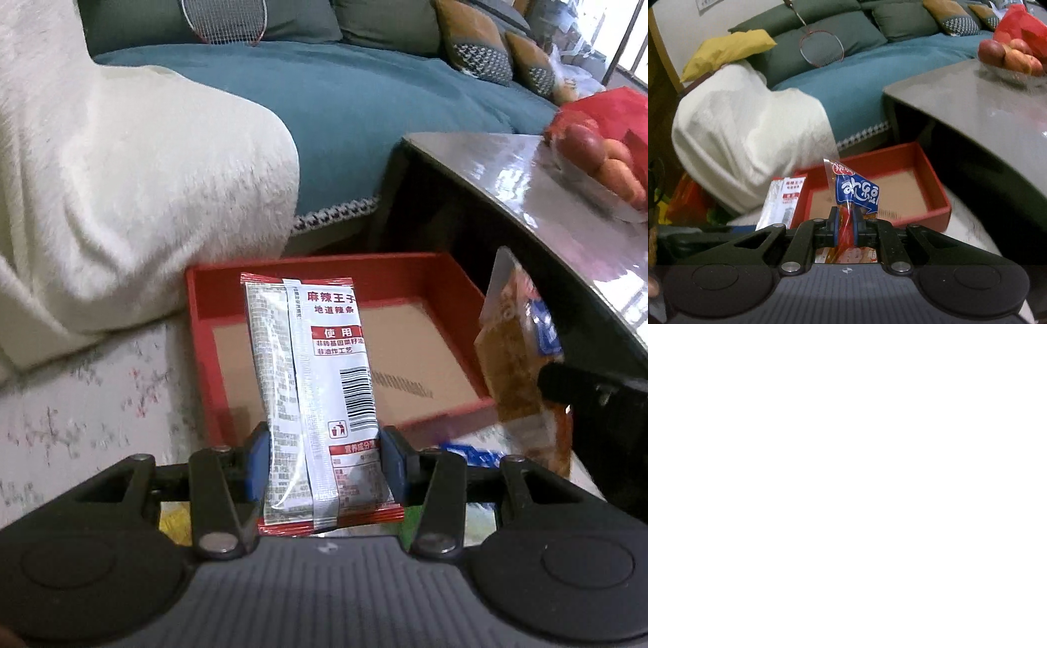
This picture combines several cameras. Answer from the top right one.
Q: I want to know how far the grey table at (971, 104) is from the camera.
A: 27.4 cm
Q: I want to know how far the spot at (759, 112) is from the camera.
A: 50.2 cm
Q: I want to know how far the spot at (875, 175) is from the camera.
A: 43.1 cm
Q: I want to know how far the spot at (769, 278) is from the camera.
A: 4.6 cm
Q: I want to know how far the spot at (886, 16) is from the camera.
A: 85.8 cm
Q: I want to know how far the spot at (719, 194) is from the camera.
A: 39.1 cm
